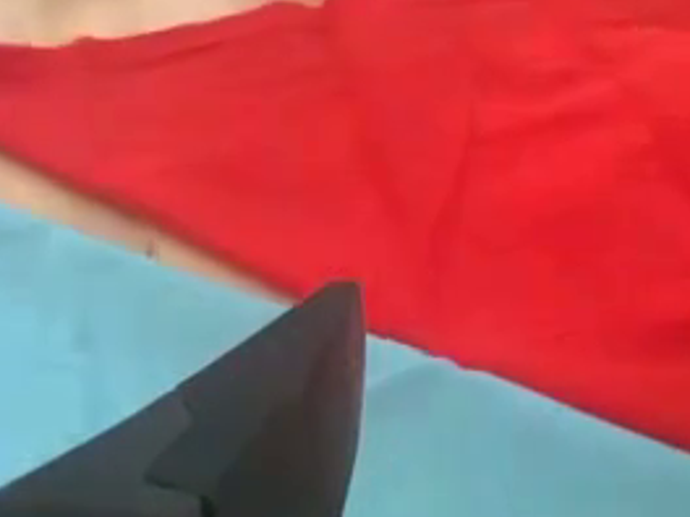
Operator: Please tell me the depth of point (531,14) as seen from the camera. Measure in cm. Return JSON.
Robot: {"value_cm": 40.4}
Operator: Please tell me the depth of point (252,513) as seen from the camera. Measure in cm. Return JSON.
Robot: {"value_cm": 6.9}
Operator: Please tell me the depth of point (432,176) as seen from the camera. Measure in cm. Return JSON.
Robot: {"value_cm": 33.9}
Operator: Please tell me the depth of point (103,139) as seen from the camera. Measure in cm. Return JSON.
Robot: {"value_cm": 37.2}
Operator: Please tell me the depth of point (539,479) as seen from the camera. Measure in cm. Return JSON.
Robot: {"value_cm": 25.5}
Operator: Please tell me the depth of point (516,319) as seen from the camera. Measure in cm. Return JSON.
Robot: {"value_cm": 29.3}
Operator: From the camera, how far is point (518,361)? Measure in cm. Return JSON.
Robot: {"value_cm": 28.1}
